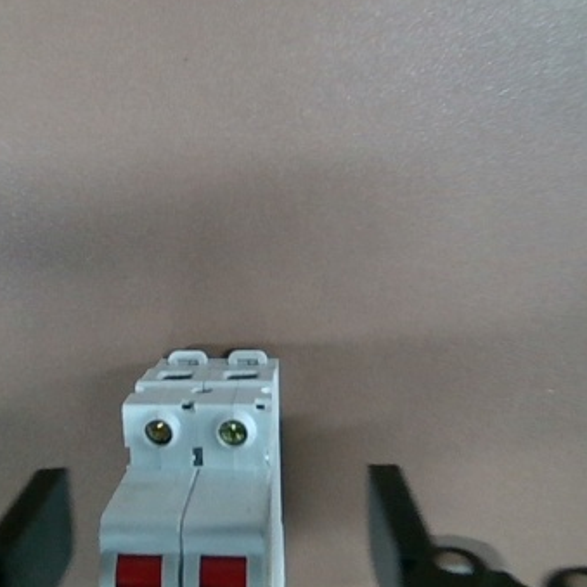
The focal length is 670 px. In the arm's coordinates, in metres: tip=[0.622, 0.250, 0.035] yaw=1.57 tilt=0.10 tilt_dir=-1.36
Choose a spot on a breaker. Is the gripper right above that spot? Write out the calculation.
Breaker: pixel (199, 494)
Going straight down, the gripper lands at: (217, 490)
Error right in the image ≈ -0.002 m
Error up in the image ≈ 0.005 m
Image right, in the arm's axes = (cos(yaw), sin(yaw)) = (cos(1.57), sin(1.57)) = (0.001, 1.000)
Image up, in the arm's axes = (-sin(yaw), cos(yaw)) = (-1.000, 0.001)
Move = error right × image right + error up × image up = -0.002 × (0.001, 1.000) + 0.005 × (-1.000, 0.001) = (-0.005, -0.002) m
Goal = tip + move = (0.622, 0.250) + (-0.005, -0.002) = (0.617, 0.248) m
Distance to move = √((-0.005)² + (-0.002)²) = 0.005 m
Lined up (within 0.02 m)? 0.005 < 0.02, so yes
